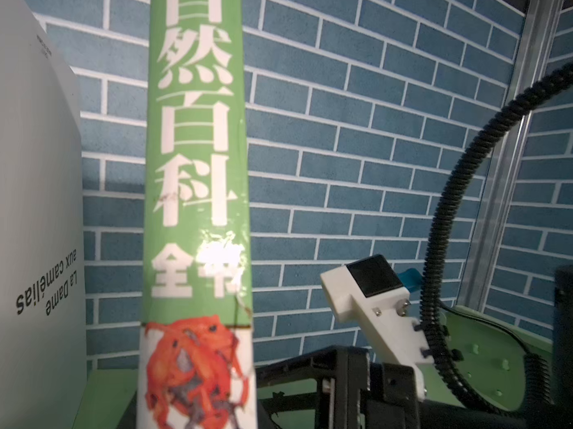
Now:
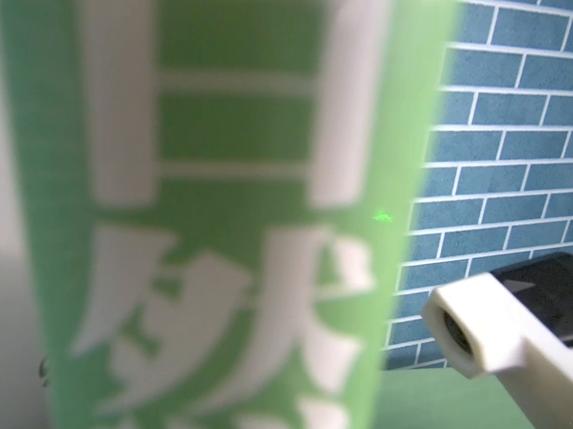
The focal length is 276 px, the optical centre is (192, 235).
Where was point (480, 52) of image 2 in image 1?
[364, 132]
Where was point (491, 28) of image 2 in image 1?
[370, 117]
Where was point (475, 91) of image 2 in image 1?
[363, 159]
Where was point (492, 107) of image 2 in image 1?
[375, 172]
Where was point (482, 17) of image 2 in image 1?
[364, 109]
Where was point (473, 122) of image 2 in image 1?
[362, 181]
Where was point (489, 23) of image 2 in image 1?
[369, 114]
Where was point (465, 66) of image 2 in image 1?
[354, 141]
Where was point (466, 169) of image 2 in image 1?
[359, 216]
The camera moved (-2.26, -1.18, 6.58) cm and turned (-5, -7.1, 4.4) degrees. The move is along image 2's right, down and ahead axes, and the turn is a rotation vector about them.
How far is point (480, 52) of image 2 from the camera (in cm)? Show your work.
Same point in image 1: (364, 132)
Lens distortion: small, but non-square pixels can throw off triangulation
Depth: about 32.7 cm
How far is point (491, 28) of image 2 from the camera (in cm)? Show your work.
Same point in image 1: (370, 117)
Lens distortion: small, but non-square pixels can throw off triangulation
Depth: about 32.2 cm
